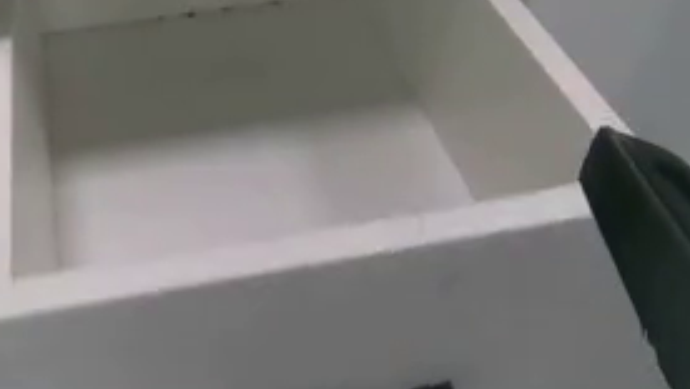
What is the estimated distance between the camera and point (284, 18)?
0.692 metres

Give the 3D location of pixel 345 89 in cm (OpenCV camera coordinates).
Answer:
(-0.3, -8.1, 63.9)

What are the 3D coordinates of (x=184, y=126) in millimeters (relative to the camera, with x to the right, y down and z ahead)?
(-120, -50, 596)

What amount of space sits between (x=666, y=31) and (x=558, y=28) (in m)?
0.076

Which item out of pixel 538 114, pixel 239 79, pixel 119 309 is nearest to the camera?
pixel 119 309

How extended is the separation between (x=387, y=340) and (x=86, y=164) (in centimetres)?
30.3

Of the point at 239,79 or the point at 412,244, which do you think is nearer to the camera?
the point at 412,244

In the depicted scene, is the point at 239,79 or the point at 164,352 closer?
the point at 164,352

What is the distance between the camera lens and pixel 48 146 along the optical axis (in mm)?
553

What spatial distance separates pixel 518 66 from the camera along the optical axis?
47.5 centimetres

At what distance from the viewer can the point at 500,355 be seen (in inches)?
14.83

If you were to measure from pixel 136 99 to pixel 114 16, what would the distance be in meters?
0.098

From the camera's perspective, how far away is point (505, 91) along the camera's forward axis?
493 millimetres

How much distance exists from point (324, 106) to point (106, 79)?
171 millimetres

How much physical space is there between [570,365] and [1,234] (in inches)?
10.60

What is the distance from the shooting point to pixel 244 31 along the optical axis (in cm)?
67.8

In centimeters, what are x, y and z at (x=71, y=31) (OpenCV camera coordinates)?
(-22.8, -13.5, 65.5)

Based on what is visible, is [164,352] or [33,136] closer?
[164,352]

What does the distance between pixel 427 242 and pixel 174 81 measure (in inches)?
14.58

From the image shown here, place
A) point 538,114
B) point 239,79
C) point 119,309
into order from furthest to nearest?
point 239,79
point 538,114
point 119,309

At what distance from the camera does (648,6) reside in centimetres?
53.4

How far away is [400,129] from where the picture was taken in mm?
607

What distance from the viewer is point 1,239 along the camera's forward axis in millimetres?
349
